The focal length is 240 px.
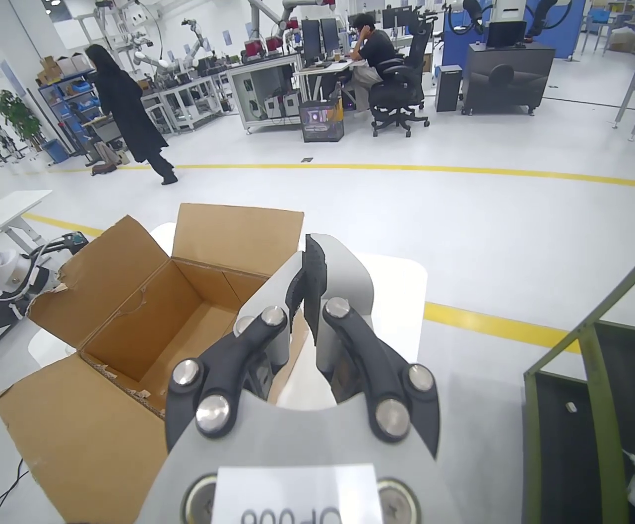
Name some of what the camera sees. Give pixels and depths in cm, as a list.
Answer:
- box [150,308]: 48.9 cm

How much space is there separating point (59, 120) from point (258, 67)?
4.30 metres

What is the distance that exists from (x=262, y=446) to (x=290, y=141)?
11.476 ft

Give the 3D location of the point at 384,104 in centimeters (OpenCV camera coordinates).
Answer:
(88.3, -177.9, 279.5)

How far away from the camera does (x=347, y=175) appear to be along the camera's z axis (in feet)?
7.48

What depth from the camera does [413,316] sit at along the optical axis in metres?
0.48

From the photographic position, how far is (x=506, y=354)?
0.92m

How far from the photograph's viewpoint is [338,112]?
283.3cm

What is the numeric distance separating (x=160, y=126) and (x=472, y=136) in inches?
209.45

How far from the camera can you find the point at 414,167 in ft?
7.20

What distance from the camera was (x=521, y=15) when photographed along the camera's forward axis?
87.72 inches

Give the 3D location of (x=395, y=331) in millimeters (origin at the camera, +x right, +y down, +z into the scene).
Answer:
(168, 158, 471)

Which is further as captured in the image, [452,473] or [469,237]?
[469,237]

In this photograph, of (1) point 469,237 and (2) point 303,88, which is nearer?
(1) point 469,237

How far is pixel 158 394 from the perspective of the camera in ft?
1.50

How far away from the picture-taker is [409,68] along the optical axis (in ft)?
7.98

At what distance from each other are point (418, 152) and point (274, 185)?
151.8 cm

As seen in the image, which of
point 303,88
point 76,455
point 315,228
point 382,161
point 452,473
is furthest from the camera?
point 303,88
